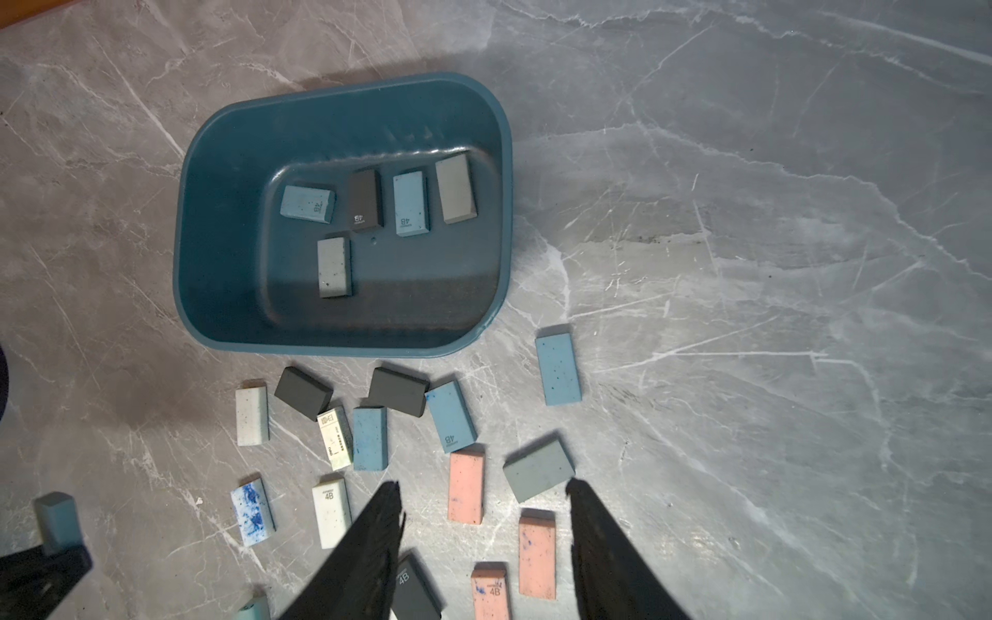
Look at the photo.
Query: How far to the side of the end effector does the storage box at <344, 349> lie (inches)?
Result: left: 3.5 inches
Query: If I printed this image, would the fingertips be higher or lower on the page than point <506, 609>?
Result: higher
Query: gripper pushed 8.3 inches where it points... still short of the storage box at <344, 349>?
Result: no
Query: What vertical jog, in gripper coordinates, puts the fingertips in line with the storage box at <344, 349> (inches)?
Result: down: 1.2 inches
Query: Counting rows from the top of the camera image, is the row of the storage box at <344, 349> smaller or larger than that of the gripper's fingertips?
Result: smaller
